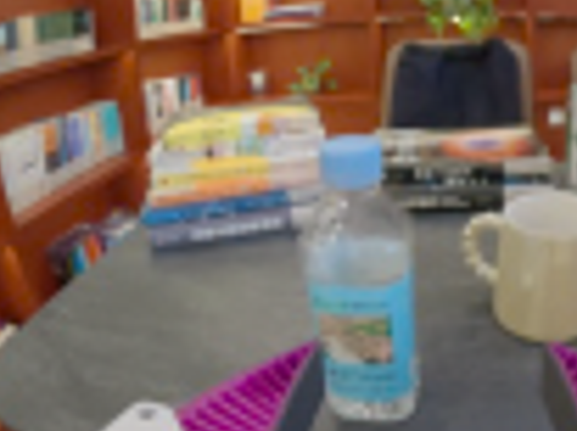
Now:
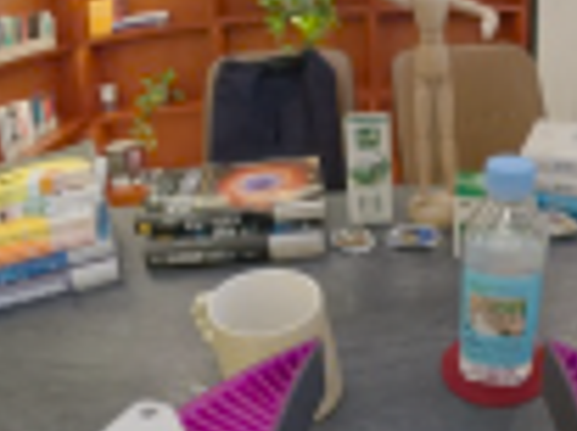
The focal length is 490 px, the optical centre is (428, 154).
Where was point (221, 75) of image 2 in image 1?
[402, 58]
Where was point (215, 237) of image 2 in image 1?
[447, 185]
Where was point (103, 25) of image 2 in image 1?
[255, 12]
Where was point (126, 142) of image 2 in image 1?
hidden
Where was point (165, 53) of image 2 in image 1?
[319, 44]
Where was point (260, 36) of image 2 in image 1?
[417, 32]
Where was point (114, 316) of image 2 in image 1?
hidden
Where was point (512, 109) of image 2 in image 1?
out of view
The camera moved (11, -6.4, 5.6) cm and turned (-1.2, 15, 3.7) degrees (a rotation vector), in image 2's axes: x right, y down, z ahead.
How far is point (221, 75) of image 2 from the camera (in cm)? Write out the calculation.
In image 1: (402, 58)
Lens distortion: too large to triangulate
Estimated depth ~ 112.2 cm
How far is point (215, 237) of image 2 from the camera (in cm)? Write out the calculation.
In image 1: (447, 185)
Lens distortion: too large to triangulate
Estimated depth ~ 50.1 cm
